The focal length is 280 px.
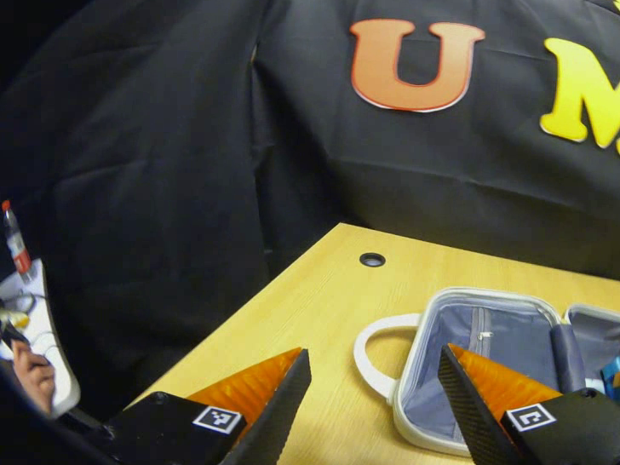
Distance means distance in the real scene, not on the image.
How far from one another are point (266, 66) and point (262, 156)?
0.866ft

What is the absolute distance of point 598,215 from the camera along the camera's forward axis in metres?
0.316

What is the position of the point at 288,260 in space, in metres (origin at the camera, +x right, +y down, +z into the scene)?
(-0.063, 0.087, 0.759)

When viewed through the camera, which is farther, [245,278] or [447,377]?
[245,278]

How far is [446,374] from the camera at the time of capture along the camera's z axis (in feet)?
0.361

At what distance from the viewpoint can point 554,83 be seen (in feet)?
0.926

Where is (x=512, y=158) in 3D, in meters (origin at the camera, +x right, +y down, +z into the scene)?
(0.378, -0.170, 0.395)

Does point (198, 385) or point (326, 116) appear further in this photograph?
point (326, 116)

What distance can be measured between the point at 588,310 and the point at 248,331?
0.497 meters

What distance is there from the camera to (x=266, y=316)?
0.362 metres

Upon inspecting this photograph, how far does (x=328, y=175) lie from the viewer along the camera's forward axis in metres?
0.611

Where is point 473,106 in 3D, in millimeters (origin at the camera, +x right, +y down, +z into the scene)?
(296, -285, 400)

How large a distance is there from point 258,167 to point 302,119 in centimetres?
17.9

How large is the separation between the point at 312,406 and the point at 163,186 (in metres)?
0.573

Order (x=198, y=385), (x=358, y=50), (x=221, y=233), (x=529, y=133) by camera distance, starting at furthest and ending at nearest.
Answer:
(x=221, y=233)
(x=358, y=50)
(x=529, y=133)
(x=198, y=385)

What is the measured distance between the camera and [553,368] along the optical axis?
6.78 inches

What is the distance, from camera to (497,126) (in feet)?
1.273

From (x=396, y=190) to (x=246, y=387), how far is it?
0.526 metres

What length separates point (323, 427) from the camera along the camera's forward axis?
203mm

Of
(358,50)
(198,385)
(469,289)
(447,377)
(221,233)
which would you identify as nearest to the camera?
(447,377)

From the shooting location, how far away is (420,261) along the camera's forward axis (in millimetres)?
487

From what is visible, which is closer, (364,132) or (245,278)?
(364,132)

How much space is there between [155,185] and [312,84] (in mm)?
434
